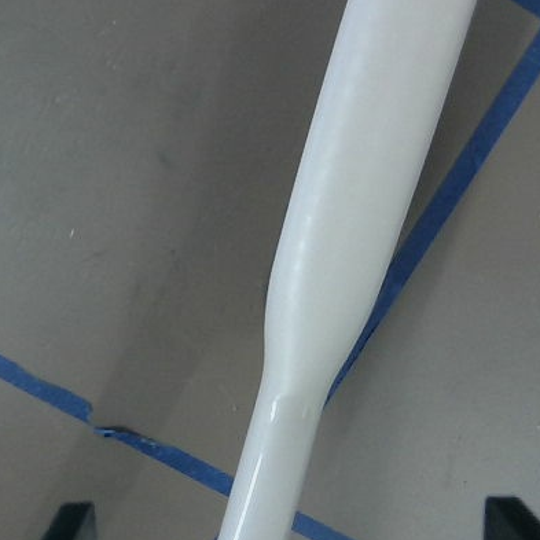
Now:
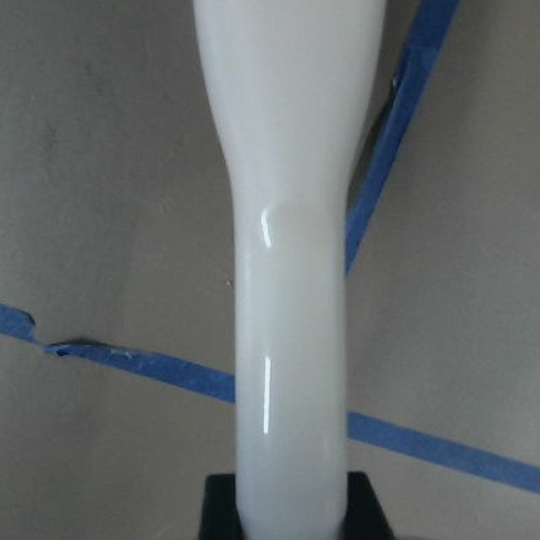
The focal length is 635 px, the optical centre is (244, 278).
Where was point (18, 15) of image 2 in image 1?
[135, 212]
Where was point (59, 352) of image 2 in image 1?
[105, 434]
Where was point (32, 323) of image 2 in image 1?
[90, 410]
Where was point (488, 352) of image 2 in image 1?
[405, 489]
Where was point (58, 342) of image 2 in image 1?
[105, 427]
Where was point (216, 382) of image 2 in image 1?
[211, 476]
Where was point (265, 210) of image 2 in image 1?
[277, 396]
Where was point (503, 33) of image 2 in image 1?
[445, 286]
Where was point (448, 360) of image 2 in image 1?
[377, 490]
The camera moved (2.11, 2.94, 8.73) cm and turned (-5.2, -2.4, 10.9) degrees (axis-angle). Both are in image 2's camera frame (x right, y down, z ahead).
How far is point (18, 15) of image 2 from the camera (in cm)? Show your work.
Match in image 1: (135, 212)
Lens distortion: small
Without the rotation = (135, 212) rotated by (5.2, 2.4, -10.9) degrees = (145, 174)
Shift in y = 174 - 15 = 159 px
Pixels from centre = 174 - 278 = -104 px
Depth = (focal length · move down - pixels from centre · move ahead) / shift = (635 · 2.94 - (-104) · 8.73) / 159 = (1866.9 - (-907.92)) / 159 = 2774.82 / 159 = 17.5 cm
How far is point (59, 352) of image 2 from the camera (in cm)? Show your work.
Match in image 1: (105, 434)
Lens distortion: small
Without the rotation = (105, 434) rotated by (5.2, 2.4, -10.9) degrees = (161, 394)
Shift in x = 161 - 59 = 102 px
Pixels from centre = 161 - 244 = -83 px
Depth = (focal length · move right - pixels from centre · move ahead) / shift = (635 · 2.11 - (-83) · 8.73) / 102 = (1339.85 - (-724.59)) / 102 = 2064.44 / 102 = 20.2 cm
